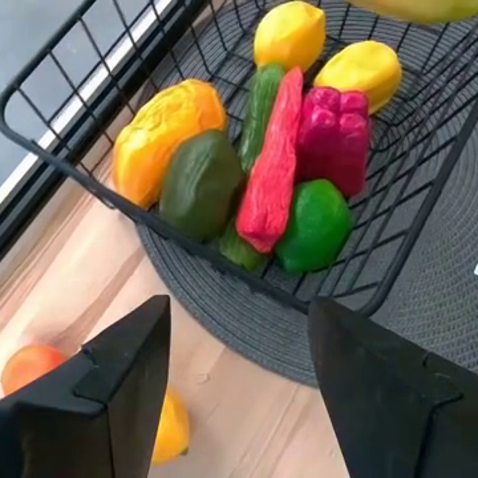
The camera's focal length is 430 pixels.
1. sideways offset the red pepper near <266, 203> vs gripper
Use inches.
right 1.0 inches
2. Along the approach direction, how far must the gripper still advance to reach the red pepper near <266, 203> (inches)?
6.3 inches
